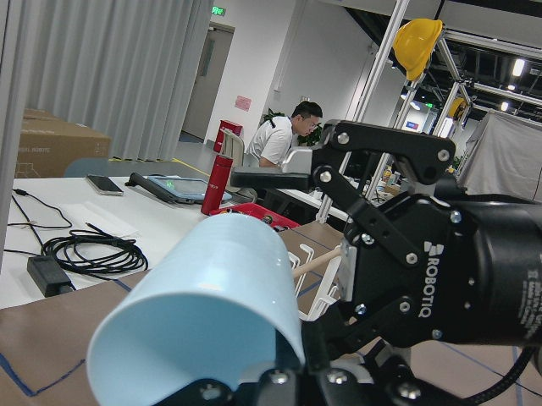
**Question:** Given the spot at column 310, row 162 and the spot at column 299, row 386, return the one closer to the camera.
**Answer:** Should be the spot at column 299, row 386.

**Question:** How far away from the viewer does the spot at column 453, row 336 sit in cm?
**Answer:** About 19.1 centimeters from the camera.

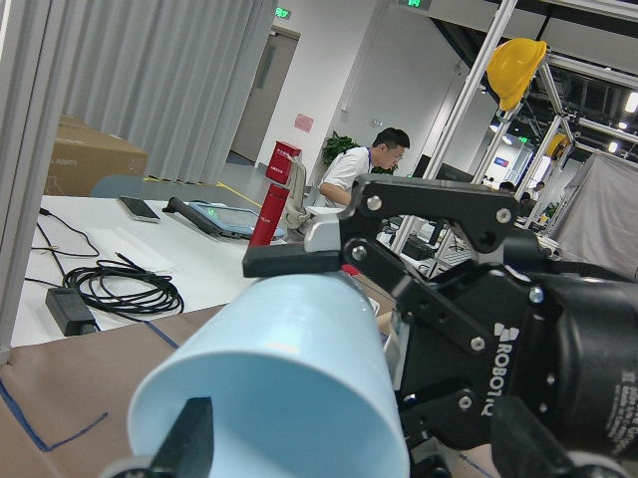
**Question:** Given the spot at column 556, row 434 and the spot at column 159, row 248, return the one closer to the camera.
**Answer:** Should be the spot at column 556, row 434.

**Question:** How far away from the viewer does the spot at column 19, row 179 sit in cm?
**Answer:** About 45.0 centimeters from the camera.

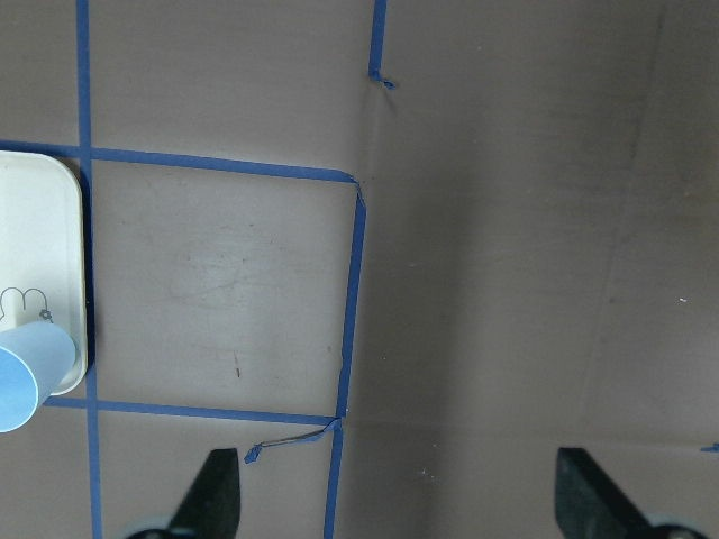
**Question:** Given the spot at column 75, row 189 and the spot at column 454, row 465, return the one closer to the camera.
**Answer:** Should be the spot at column 75, row 189.

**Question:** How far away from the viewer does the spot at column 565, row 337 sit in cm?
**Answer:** About 50.0 centimeters from the camera.

